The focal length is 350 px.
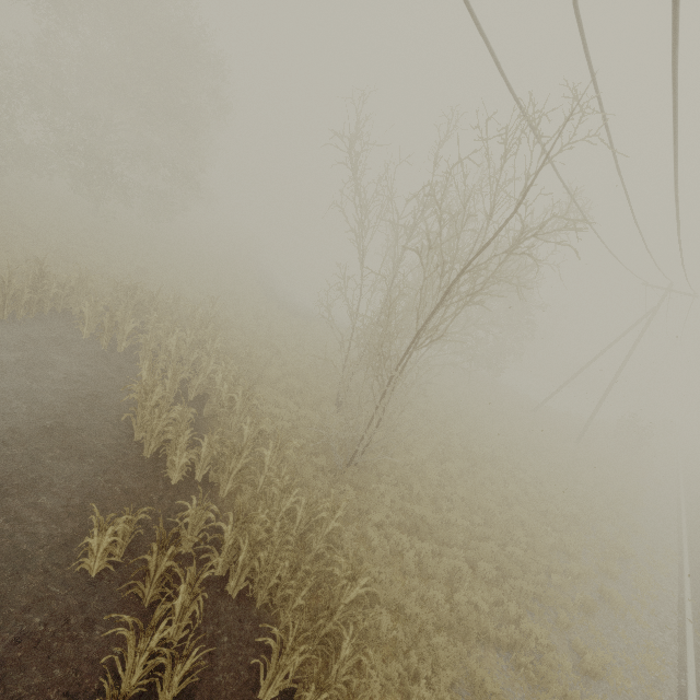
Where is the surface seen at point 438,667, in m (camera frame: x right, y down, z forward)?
(1.73, 6.23, 6.86)

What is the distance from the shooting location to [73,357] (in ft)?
38.3

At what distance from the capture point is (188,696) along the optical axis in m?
5.36

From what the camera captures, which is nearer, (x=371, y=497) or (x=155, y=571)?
(x=155, y=571)

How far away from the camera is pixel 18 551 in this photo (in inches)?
243

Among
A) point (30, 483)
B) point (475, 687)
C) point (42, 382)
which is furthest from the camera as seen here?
point (42, 382)

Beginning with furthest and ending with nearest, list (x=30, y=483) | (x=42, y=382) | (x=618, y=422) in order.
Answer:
(x=618, y=422), (x=42, y=382), (x=30, y=483)

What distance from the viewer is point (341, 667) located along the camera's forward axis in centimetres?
603

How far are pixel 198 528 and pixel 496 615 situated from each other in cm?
773

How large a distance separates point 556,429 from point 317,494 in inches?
911

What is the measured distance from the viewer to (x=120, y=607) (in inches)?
237

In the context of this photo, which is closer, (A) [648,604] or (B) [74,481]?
(B) [74,481]

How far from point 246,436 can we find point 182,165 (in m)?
25.5

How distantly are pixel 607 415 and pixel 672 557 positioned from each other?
1355 inches

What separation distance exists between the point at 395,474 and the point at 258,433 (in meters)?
5.15

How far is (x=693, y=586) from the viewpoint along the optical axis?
13.6 m

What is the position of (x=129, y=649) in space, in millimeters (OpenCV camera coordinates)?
(-3033, 4117, 4816)

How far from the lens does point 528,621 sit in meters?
9.05

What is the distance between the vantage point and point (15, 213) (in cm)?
2069

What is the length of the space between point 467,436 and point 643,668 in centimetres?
949

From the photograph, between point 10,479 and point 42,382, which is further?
point 42,382

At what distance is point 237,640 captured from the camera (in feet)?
20.6

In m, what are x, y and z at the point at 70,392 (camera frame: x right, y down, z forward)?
(-8.13, 1.22, 10.18)
